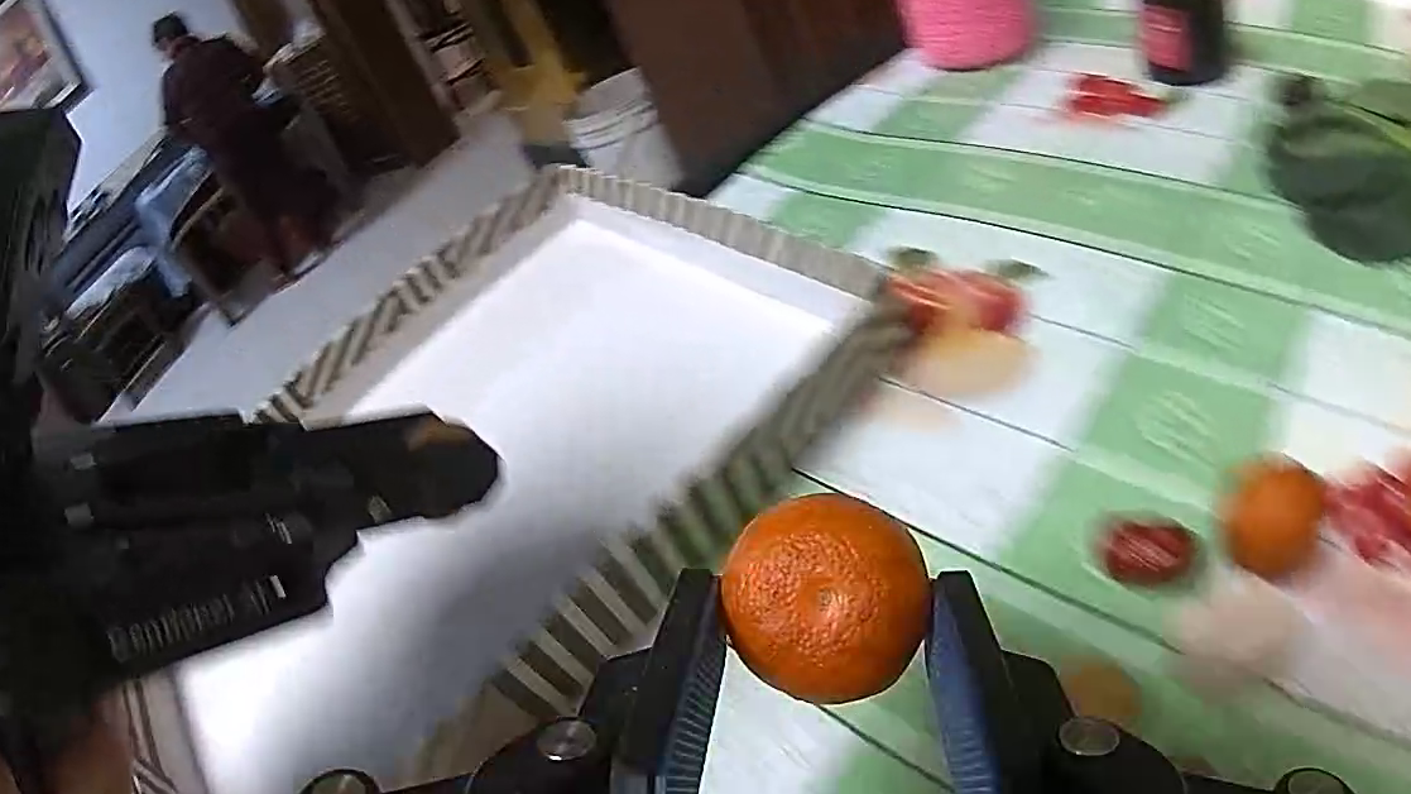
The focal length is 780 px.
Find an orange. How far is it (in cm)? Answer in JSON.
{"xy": [822, 580], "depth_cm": 11.4}
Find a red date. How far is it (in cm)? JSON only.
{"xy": [1138, 551], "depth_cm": 18.8}
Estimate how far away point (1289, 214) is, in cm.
27.7
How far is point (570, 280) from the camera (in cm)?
36.7
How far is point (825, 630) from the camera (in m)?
0.11
